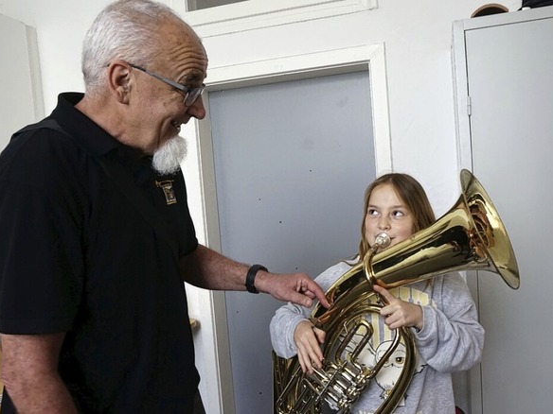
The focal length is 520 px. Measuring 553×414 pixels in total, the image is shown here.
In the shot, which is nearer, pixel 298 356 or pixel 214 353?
pixel 298 356

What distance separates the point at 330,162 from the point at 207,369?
1076mm

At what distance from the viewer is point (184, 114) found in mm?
1016

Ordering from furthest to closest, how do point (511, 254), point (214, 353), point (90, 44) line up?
point (214, 353)
point (511, 254)
point (90, 44)

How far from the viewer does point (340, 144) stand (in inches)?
87.9

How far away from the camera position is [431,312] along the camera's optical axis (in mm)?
1244

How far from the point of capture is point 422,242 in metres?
1.16

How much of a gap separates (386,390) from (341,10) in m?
1.37

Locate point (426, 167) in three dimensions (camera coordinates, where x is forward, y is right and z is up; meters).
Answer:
(1.93, 0.56, 0.15)

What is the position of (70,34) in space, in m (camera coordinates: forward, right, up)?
(2.32, -0.93, 0.78)

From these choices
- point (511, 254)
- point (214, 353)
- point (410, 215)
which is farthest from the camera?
point (214, 353)

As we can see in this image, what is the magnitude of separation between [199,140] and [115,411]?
1469mm

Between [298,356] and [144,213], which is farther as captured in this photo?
[298,356]

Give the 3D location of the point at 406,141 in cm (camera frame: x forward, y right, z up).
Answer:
(194, 49, 25)

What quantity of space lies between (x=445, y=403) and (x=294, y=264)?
3.56 feet

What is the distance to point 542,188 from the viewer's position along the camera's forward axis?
1.58 m

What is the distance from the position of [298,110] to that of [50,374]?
1.70 metres

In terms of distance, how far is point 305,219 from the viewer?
7.62 feet

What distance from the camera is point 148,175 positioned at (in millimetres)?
1020

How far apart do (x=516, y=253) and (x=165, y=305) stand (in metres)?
1.15

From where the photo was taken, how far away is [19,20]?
237cm

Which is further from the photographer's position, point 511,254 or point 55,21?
point 55,21

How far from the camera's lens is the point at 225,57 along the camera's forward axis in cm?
212
